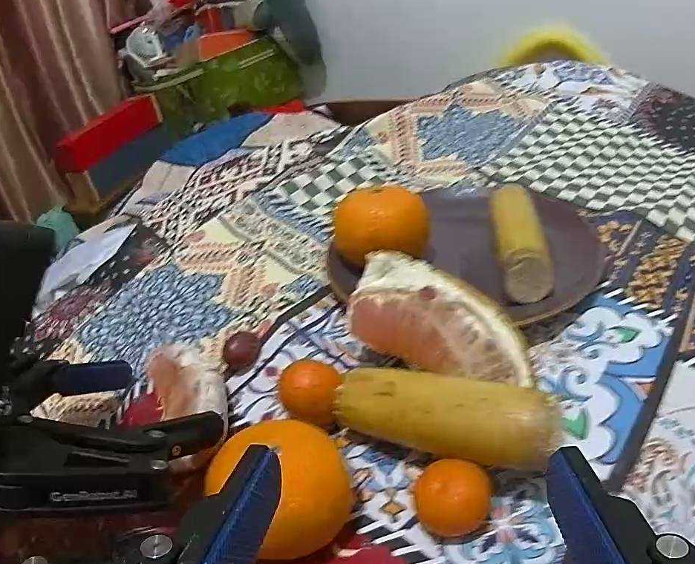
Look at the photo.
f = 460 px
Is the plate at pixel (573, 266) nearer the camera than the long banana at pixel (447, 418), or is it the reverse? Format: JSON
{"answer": "long banana"}
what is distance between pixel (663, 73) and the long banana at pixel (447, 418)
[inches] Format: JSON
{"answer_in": 55.9}
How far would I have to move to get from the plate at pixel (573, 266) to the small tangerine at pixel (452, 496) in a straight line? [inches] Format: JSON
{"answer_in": 7.2}
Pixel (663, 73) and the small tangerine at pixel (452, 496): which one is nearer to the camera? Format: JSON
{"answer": "small tangerine at pixel (452, 496)"}
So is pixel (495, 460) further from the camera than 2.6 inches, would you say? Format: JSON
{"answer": true}
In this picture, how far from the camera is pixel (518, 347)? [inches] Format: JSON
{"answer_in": 7.7}
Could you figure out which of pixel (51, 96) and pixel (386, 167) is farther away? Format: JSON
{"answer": "pixel (51, 96)"}
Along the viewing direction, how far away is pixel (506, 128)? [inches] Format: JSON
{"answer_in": 19.0}
